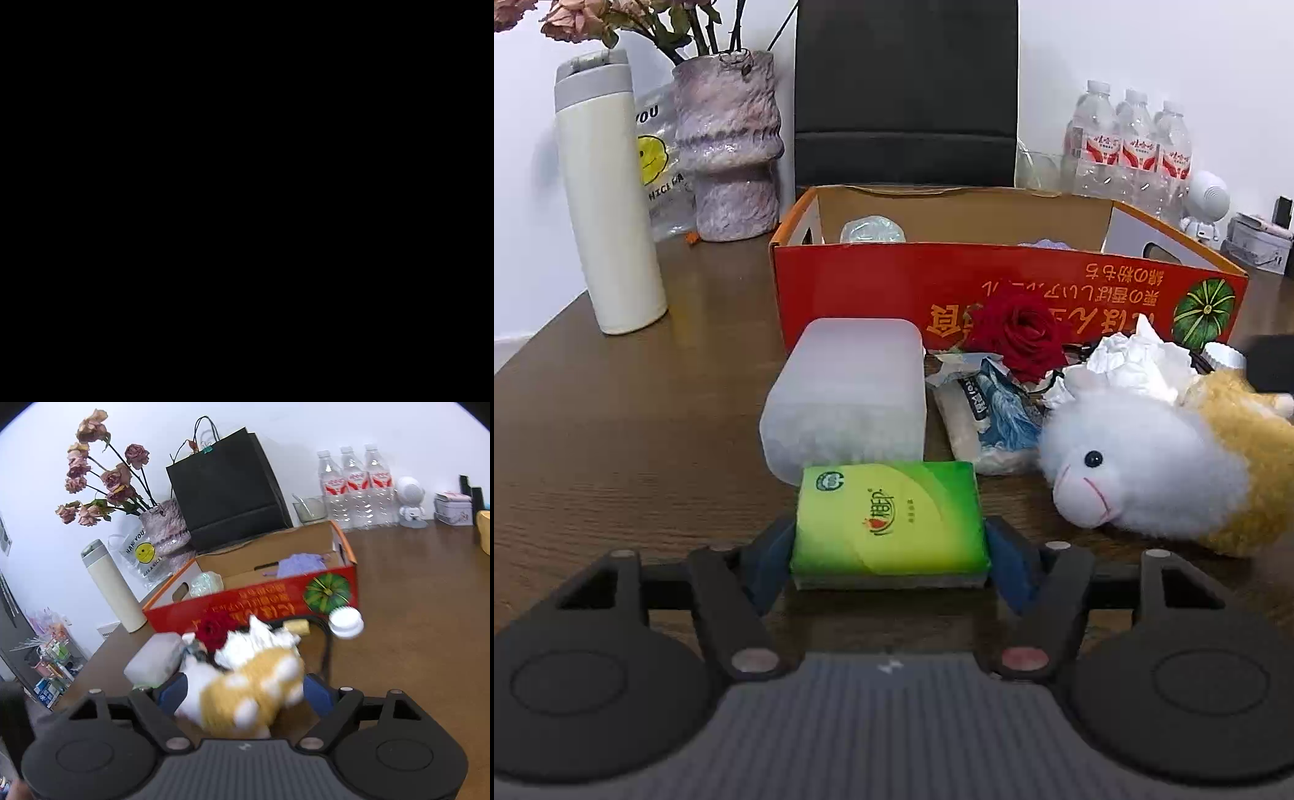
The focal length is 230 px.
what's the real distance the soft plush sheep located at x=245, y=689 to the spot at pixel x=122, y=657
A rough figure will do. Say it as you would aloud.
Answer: Three hundred fifty-one millimetres
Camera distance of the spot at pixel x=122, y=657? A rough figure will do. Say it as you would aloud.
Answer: Four hundred nine millimetres
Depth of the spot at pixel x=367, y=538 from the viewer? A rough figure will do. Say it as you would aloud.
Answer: Four hundred forty-three millimetres
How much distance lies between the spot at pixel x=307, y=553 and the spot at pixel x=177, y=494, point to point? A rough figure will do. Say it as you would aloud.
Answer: Three hundred sixty-four millimetres
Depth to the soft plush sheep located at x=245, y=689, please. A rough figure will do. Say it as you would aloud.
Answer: One hundred sixty-two millimetres
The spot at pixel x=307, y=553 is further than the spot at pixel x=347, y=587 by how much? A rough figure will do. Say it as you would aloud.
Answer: One hundred ninety-eight millimetres
